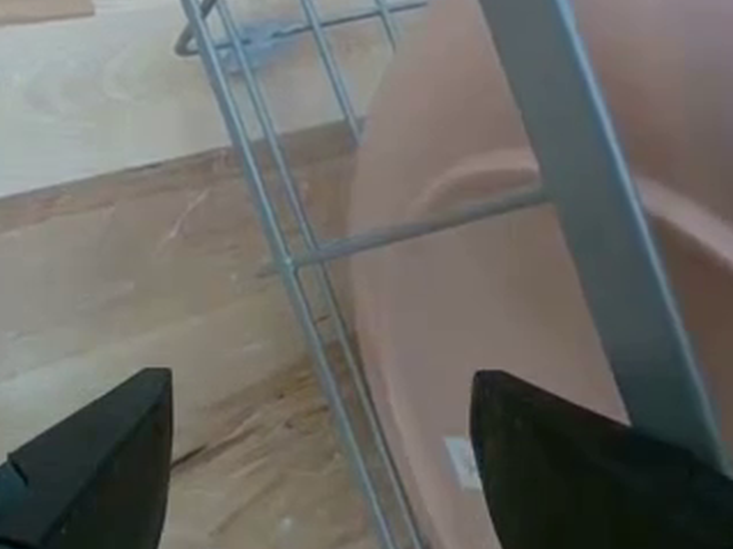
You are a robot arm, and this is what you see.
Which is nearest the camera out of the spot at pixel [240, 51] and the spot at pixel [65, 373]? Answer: the spot at pixel [65, 373]
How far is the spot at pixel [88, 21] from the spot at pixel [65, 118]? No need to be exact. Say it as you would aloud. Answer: three centimetres
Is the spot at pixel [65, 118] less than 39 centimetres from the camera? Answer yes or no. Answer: yes
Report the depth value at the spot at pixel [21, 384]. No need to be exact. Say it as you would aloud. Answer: seventeen centimetres
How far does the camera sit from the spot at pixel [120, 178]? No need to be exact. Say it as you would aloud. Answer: twenty centimetres
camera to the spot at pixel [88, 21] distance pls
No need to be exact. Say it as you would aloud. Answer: twenty centimetres
